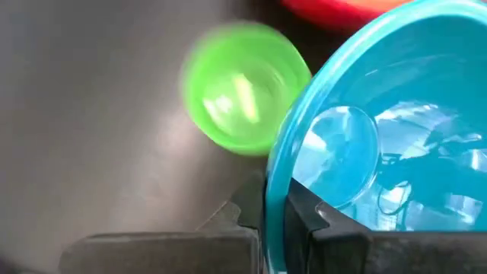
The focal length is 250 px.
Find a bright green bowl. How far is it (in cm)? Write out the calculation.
Position in the image: (247, 76)
Endpoints: (210, 138), (272, 29)
Apparent span = √((272 - 210)² + (138 - 29)²) = 125 px
Actual span ≈ 12.7 cm
Depth = focal length × actual span / apparent span = 250 × 12.7 / 125 = 25.4 cm
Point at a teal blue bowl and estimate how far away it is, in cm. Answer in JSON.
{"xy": [381, 145], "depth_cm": 14.7}
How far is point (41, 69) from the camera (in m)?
0.262
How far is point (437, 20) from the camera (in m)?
0.098
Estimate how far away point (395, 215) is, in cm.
15.0
